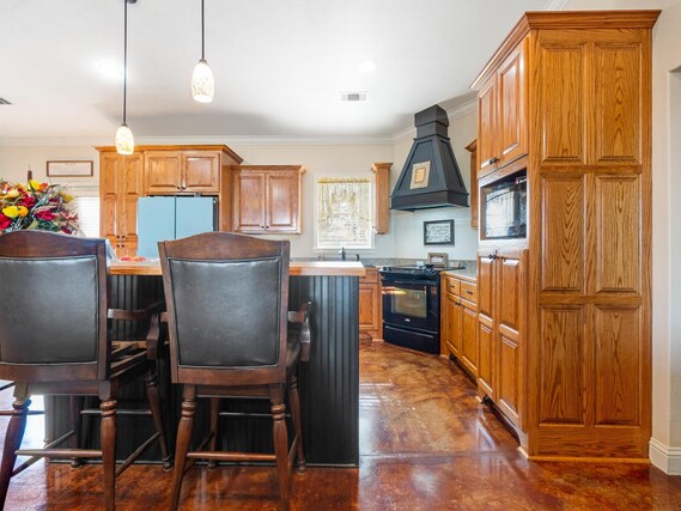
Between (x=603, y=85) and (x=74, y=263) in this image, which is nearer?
(x=74, y=263)

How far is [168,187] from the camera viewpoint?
4.24 metres

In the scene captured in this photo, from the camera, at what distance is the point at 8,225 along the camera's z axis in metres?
1.82

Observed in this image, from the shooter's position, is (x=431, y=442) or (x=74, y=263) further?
(x=431, y=442)

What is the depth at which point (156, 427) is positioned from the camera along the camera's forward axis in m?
1.71

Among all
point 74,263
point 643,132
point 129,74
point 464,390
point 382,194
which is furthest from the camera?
point 382,194

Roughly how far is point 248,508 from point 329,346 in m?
0.75

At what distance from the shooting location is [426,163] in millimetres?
4038

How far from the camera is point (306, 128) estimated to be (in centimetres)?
456

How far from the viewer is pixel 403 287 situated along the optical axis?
12.4ft

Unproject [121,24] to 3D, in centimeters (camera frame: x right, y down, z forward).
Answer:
(-155, -164, 250)

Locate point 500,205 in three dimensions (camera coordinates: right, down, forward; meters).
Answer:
(1.02, -0.32, 2.20)

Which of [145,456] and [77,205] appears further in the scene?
[77,205]

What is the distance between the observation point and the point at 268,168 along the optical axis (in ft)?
15.3

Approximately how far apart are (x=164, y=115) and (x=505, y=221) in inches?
156

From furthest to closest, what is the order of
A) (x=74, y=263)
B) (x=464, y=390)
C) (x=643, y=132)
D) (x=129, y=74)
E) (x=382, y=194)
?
(x=382, y=194), (x=129, y=74), (x=464, y=390), (x=643, y=132), (x=74, y=263)

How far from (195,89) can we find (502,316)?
2205 millimetres

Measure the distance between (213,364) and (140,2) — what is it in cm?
242

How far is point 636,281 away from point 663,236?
9.9 inches

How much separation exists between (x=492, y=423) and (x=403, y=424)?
1.85 ft

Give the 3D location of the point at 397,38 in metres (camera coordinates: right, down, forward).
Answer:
(0.44, -1.66, 2.68)

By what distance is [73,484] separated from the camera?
5.41ft

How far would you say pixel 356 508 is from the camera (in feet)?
4.84
